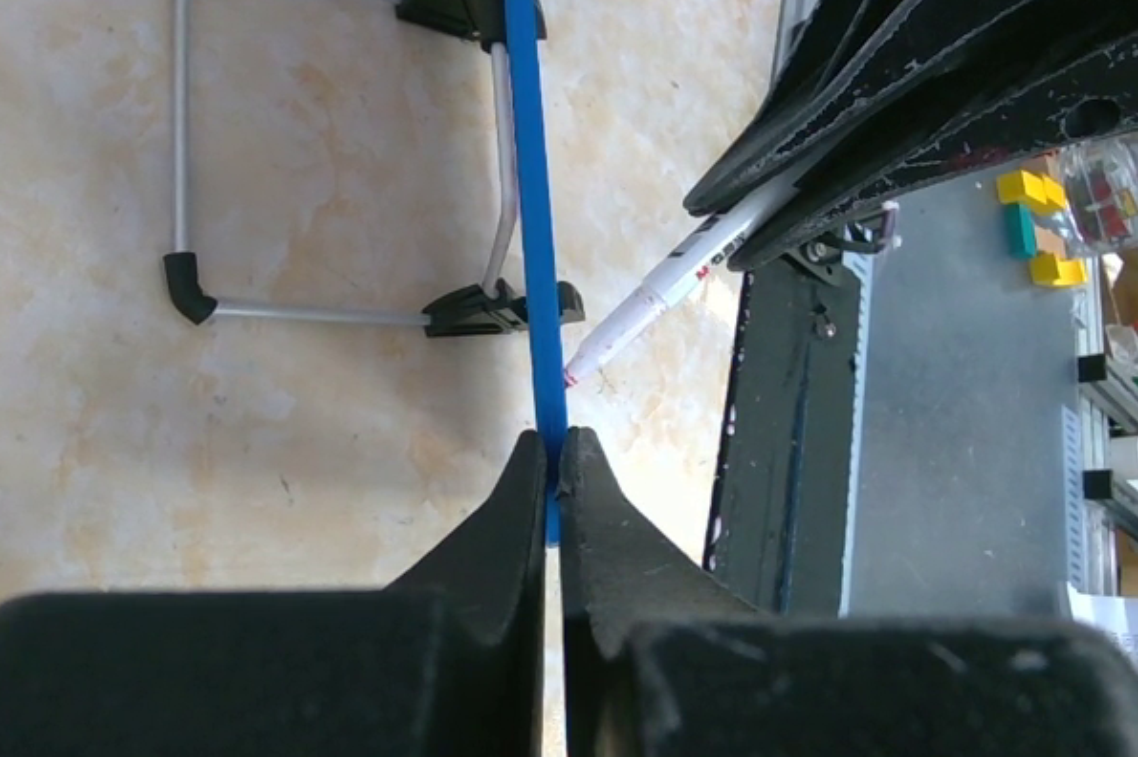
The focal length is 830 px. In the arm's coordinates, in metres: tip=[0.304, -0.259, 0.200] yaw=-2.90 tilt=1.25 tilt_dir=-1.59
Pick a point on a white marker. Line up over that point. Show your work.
White marker: pixel (727, 228)
Spot straight below the gripper: (241, 517)
Offset right in the image ≈ 0.047 m
Offset up in the image ≈ 0.056 m
Image right, in the arm's axes = (cos(yaw), sin(yaw)) = (cos(-2.90), sin(-2.90)) = (-0.971, -0.239)
Image up, in the arm's axes = (-sin(yaw), cos(yaw)) = (0.239, -0.971)
Move = offset right × image right + offset up × image up = 0.047 × (-0.971, -0.239) + 0.056 × (0.239, -0.971) = (-0.032, -0.066) m
Goal = tip + move = (0.304, -0.259) + (-0.032, -0.066) = (0.272, -0.325) m
Distance to move = √((-0.032)² + (-0.066)²) = 0.073 m
Lined up already (within 0.02 m)? 0.073 ≥ 0.02, so no
